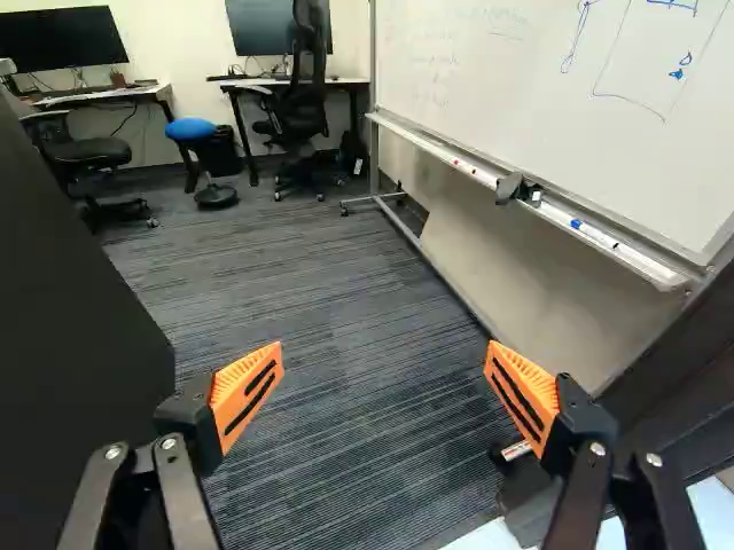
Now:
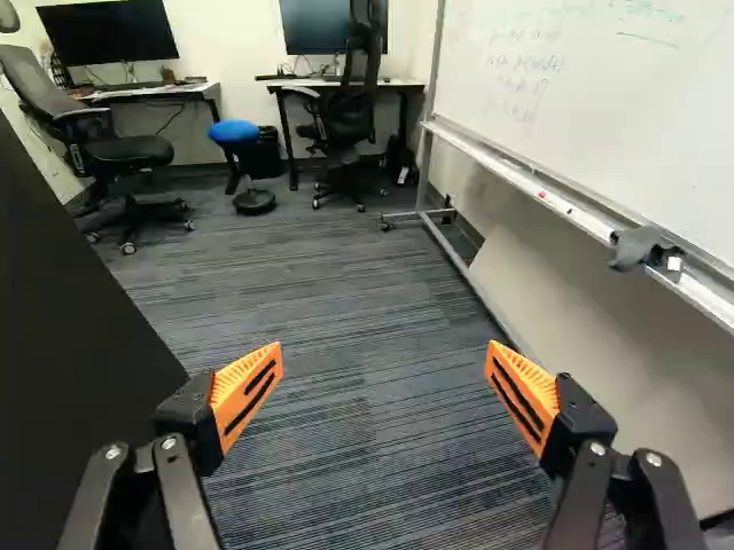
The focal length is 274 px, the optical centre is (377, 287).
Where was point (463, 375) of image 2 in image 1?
[417, 321]
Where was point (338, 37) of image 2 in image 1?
[284, 39]
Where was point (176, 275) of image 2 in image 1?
[146, 267]
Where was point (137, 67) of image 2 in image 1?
[85, 72]
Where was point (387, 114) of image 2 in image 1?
[338, 110]
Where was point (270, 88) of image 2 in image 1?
[222, 88]
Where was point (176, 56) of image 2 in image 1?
[124, 60]
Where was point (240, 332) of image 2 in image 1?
[216, 308]
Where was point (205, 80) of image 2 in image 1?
[156, 83]
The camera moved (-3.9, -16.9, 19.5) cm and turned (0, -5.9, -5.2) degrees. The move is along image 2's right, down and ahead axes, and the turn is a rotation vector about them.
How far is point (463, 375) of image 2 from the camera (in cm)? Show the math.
Same point in image 1: (417, 321)
Lens distortion: small
With the camera's turn undone = (417, 321) rotated by (0, 5.9, 5.2) degrees = (443, 327)
Shift in y = 327 - 375 = -48 px
Pixels from centre = 327 - 287 = 40 px
Depth = (focal length · move down - pixels from centre · move ahead) / shift = (274 · (-16.9) - 40 · 19.5) / (-48) = (-4630.6 - 780) / (-48) = -5410.6 / (-48) = 112.7 cm
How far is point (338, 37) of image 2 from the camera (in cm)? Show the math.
Same point in image 1: (284, 39)
Lens distortion: small
With the camera's turn undone = (284, 39) rotated by (0, 5.9, 5.2) degrees = (336, 39)
Shift in x = 336 - 338 = -2 px, too small to triangulate
Depth ≈ 209.2 cm
